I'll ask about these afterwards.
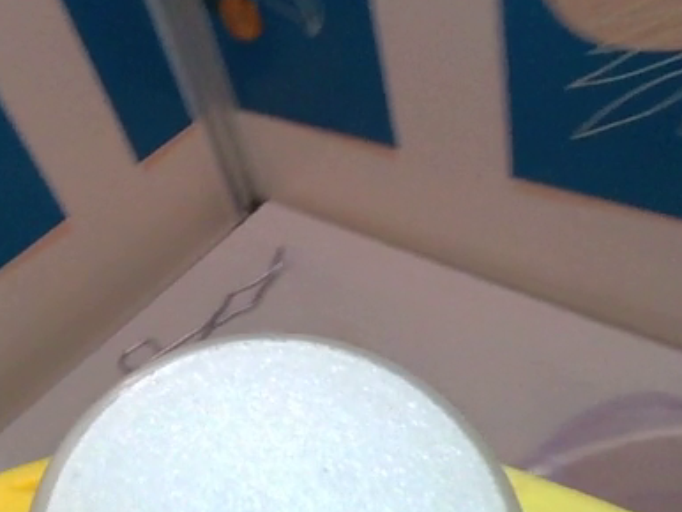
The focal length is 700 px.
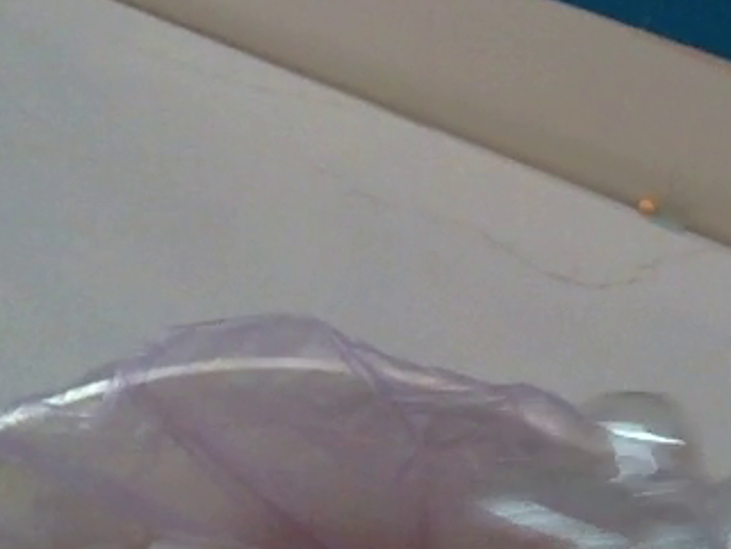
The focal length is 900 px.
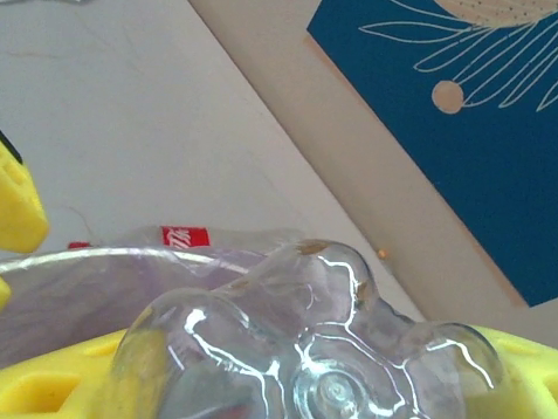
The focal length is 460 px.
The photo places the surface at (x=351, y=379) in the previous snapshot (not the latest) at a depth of 20 centimeters.
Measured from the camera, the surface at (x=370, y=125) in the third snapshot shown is 55 centimeters away.
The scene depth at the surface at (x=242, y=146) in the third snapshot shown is 61 centimeters.
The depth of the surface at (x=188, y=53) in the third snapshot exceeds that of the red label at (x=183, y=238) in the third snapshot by 19 centimeters.
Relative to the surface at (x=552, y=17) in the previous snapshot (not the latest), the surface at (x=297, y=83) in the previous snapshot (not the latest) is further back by 15 centimeters.
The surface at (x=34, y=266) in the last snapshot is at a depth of 17 centimeters.
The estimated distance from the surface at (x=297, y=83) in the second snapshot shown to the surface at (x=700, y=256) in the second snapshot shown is 31 centimeters.
